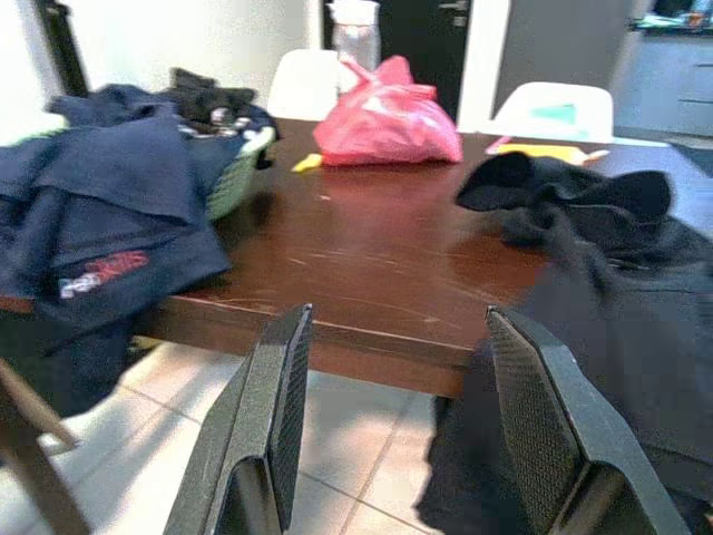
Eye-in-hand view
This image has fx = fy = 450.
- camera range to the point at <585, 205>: 40.0 centimetres
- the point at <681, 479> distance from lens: 26.3 centimetres
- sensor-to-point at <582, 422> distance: 7.2 centimetres
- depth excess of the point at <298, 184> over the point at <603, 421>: 57.1 centimetres
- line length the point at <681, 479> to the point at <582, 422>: 26.5 centimetres
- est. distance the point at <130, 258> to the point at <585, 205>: 39.5 centimetres
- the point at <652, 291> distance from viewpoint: 32.7 centimetres
